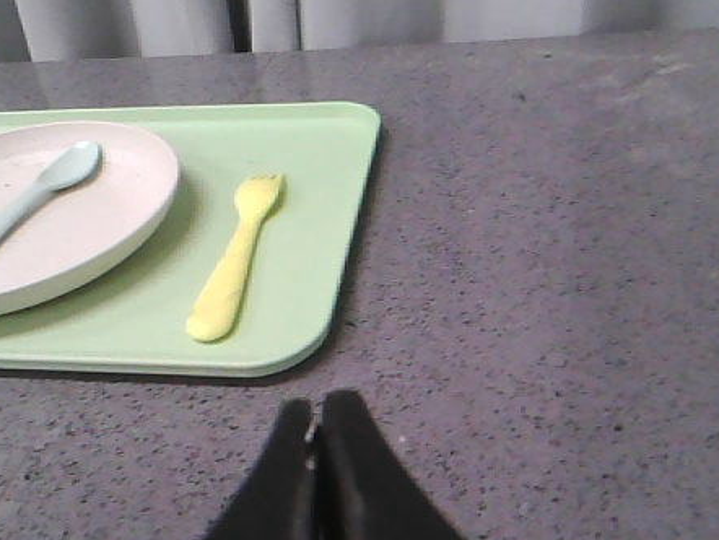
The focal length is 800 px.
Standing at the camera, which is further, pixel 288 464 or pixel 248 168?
pixel 248 168

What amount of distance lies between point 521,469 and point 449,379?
0.053 m

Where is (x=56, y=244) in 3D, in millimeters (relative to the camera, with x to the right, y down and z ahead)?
(-171, -14, 443)

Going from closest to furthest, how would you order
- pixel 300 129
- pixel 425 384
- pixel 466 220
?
pixel 425 384 < pixel 466 220 < pixel 300 129

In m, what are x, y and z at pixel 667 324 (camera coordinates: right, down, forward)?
(0.135, 0.024, 0.364)

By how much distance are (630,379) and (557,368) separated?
0.029m

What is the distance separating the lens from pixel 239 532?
3.11 inches

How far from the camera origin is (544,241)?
0.423 m

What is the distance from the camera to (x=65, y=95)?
635mm

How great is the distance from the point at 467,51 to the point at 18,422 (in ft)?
1.467

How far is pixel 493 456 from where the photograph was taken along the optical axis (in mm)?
313

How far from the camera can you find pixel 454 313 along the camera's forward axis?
38.2 centimetres

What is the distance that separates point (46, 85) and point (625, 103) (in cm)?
45.5

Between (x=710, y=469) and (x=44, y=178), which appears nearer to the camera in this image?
(x=710, y=469)

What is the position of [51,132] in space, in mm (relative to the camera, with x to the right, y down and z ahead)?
(-209, -93, 530)

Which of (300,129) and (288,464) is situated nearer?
(288,464)

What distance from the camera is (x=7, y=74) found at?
683 mm

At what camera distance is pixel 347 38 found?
0.681 m

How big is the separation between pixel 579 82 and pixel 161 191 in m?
0.307

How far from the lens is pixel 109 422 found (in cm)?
34.2

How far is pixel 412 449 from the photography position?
1.043ft

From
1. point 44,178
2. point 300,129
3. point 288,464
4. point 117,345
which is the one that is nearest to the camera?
point 288,464

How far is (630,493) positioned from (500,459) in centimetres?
4.6
